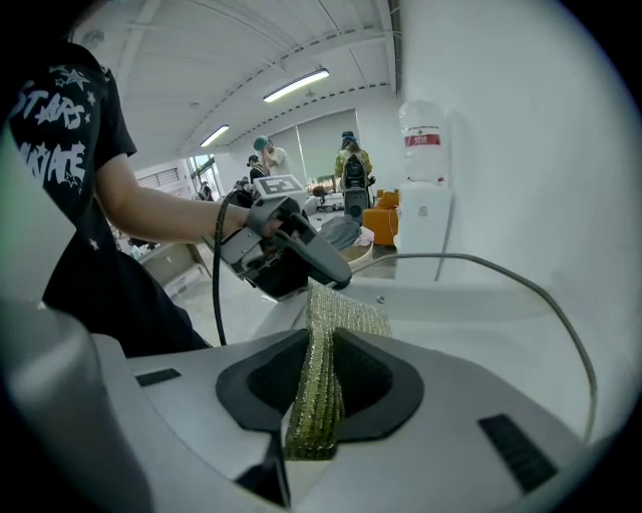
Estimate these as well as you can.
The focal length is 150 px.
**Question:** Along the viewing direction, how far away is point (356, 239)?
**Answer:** 1.09 metres.

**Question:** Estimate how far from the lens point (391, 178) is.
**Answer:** 3.24 metres.

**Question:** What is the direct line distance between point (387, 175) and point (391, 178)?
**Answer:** 0.12 metres.

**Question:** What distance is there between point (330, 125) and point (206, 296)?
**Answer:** 4.55 metres.

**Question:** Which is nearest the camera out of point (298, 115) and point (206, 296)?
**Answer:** Point (206, 296).

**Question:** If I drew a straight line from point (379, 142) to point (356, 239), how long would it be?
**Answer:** 3.29 metres.

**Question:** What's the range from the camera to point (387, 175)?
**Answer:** 3.24 metres.

